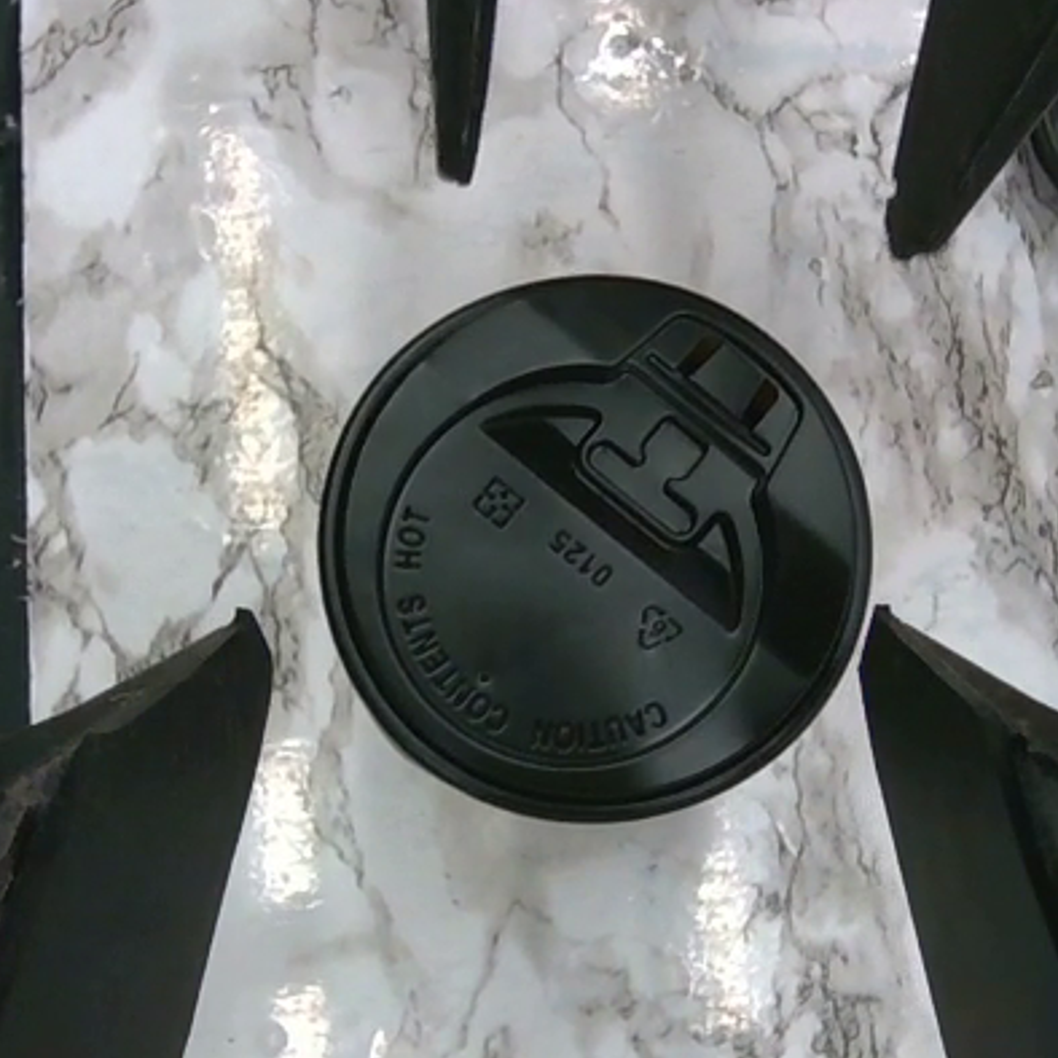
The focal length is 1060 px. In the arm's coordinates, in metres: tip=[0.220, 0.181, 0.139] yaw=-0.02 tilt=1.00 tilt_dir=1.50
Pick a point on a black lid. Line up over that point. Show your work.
Black lid: pixel (600, 524)
Spot straight below the gripper: (558, 654)
Offset right in the picture ≈ 0.007 m
Offset up in the picture ≈ 0.019 m
Picture right, in the arm's axes = (cos(yaw), sin(yaw)) = (cos(-0.02), sin(-0.02)) = (1.000, -0.020)
Picture up, in the arm's axes = (-sin(yaw), cos(yaw)) = (0.020, 1.000)
Move = offset right × picture right + offset up × picture up = 0.007 × (1.000, -0.020) + 0.019 × (0.020, 1.000) = (0.007, 0.019) m
New position = tip + move = (0.220, 0.181) + (0.007, 0.019) = (0.227, 0.200) m
Distance to move = √(0.007² + 0.019²) = 0.02025 m
Already lined up (within 0.02 m)? 0.02025 ≥ 0.02, so no
